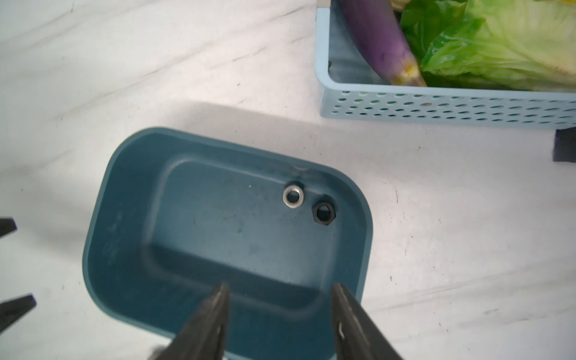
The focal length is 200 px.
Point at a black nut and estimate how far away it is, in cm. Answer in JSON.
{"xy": [322, 210], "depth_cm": 22.7}
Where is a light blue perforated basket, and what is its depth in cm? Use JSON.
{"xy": [357, 94], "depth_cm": 17.4}
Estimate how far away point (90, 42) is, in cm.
27.1
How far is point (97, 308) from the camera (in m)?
0.24
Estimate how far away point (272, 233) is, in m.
0.23
